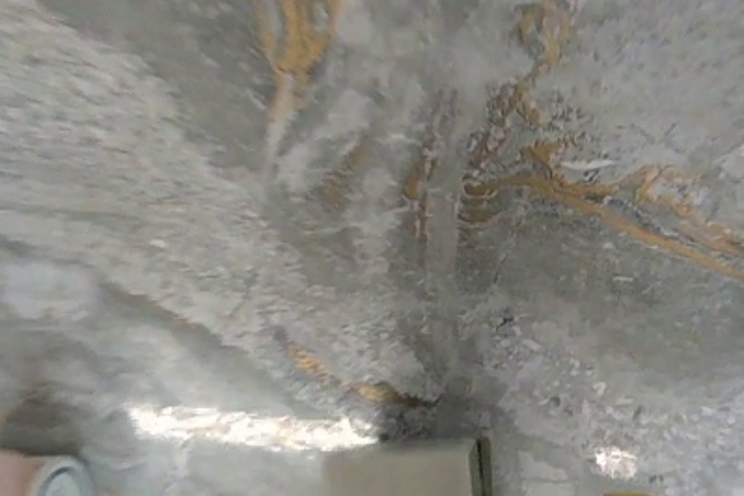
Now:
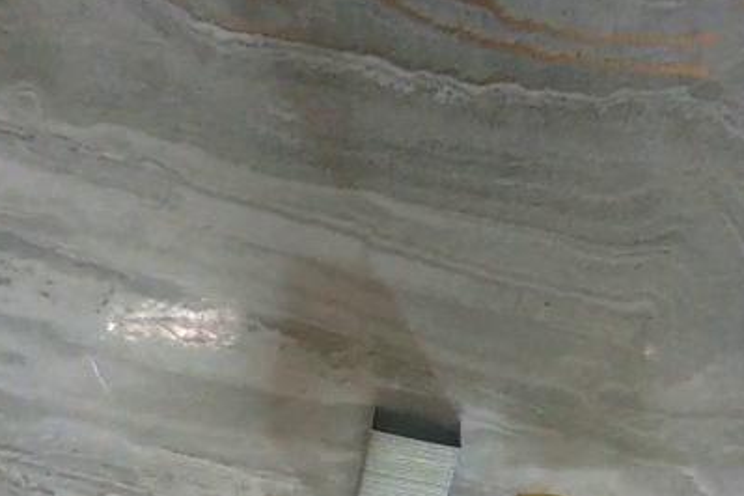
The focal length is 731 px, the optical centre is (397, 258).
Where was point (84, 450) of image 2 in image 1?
out of view
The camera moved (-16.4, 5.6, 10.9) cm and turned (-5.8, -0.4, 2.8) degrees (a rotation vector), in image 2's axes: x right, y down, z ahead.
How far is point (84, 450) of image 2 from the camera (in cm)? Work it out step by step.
In image 1: out of view, so can't triangulate
Estimated depth ≈ 11.0 cm
